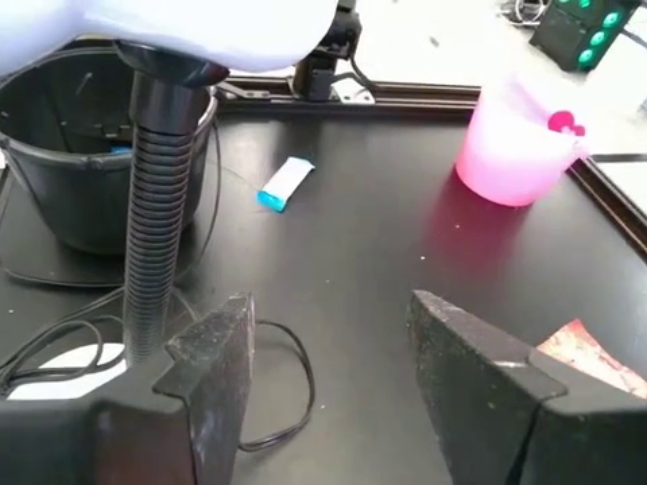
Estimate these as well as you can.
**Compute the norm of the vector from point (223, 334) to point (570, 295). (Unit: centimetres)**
49.1 centimetres.

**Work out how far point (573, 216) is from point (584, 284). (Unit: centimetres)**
12.1 centimetres.

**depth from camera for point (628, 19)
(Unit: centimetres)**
294.6 centimetres.

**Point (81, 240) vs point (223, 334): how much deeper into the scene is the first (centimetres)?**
27.0 centimetres.

